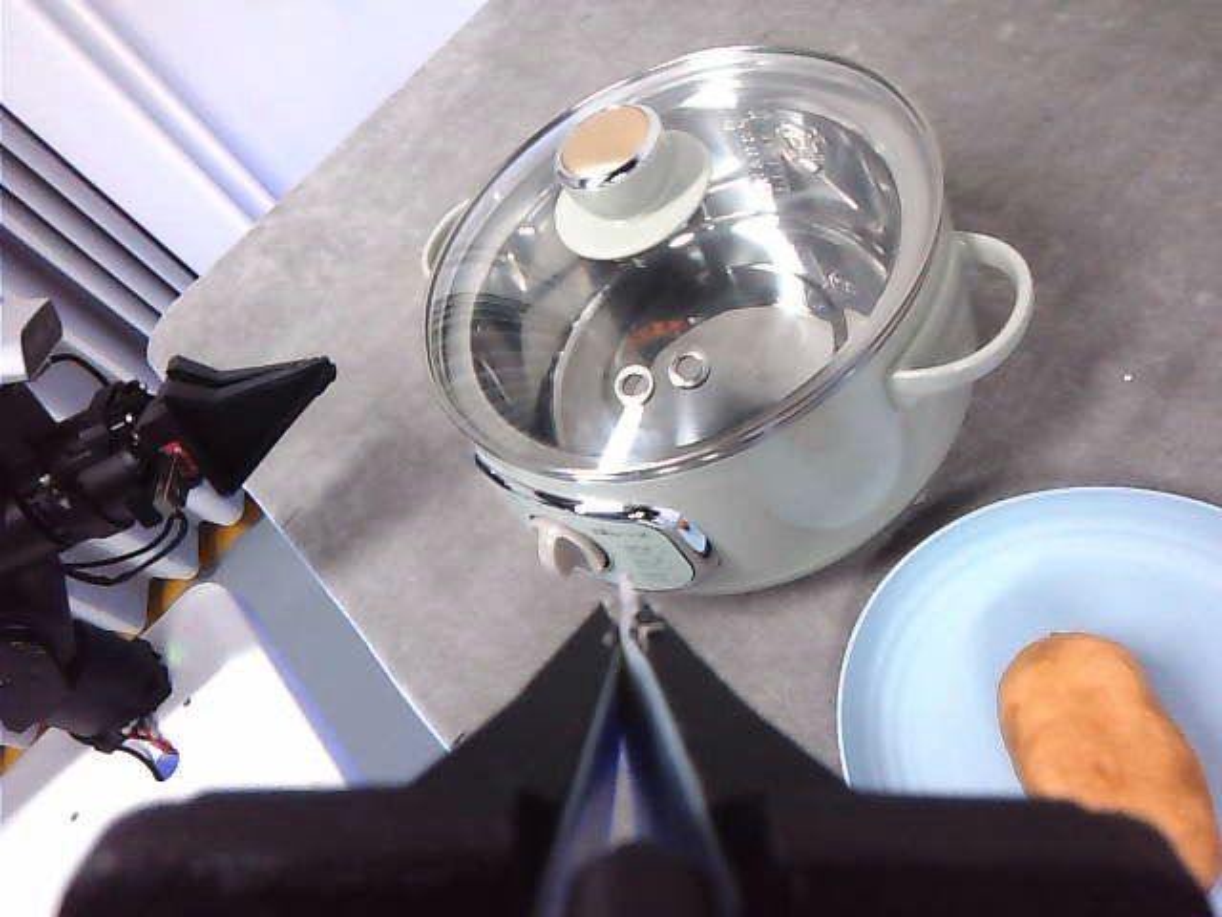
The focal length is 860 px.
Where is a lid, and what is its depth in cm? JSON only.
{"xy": [663, 281], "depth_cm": 49.0}
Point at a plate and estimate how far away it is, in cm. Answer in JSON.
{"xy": [1110, 562], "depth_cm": 35.8}
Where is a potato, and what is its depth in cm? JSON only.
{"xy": [1093, 740], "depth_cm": 29.1}
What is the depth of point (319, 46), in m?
1.31
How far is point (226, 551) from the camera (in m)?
1.61
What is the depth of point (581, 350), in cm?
48.2
